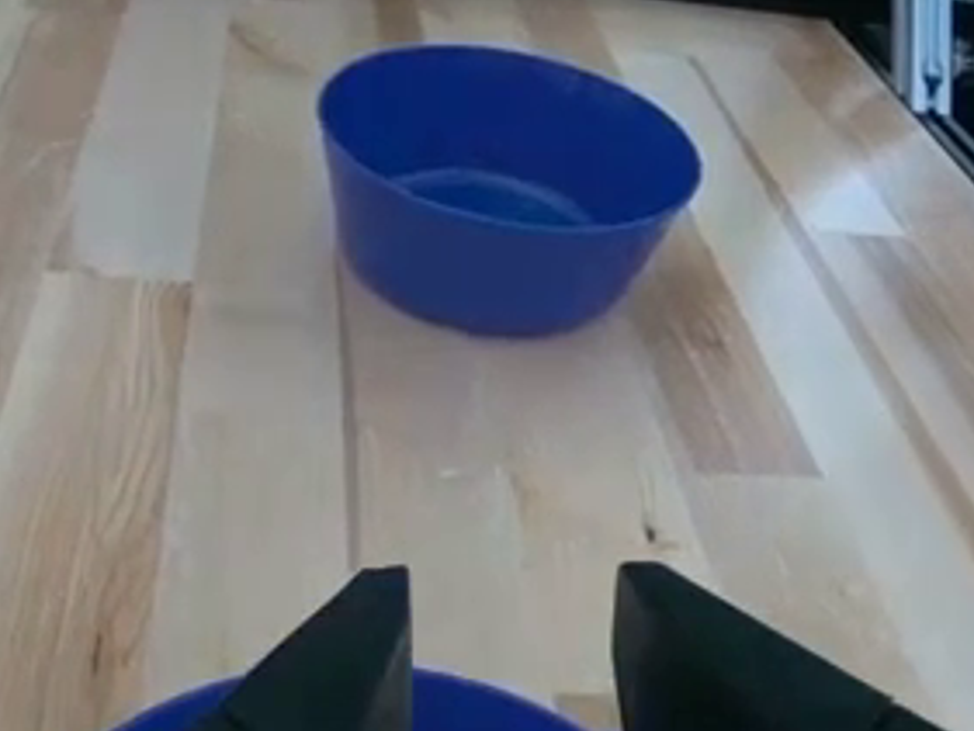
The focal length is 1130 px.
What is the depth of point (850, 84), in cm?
54.7
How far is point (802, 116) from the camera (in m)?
0.508
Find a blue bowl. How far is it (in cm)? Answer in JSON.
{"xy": [507, 168], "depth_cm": 40.8}
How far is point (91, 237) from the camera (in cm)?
35.4
